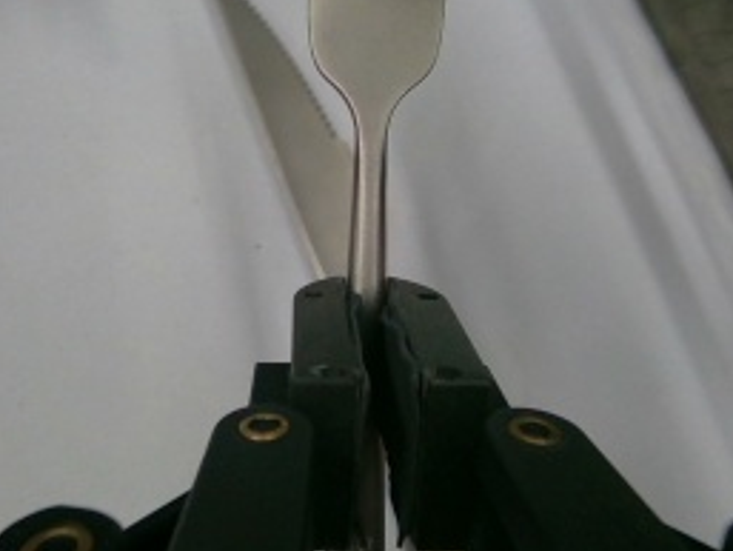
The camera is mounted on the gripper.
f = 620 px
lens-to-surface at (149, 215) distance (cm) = 16.2
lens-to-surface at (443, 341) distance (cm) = 8.4
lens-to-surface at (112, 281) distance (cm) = 15.5
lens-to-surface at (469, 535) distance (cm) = 7.6
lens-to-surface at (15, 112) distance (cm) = 16.9
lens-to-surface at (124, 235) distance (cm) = 15.9
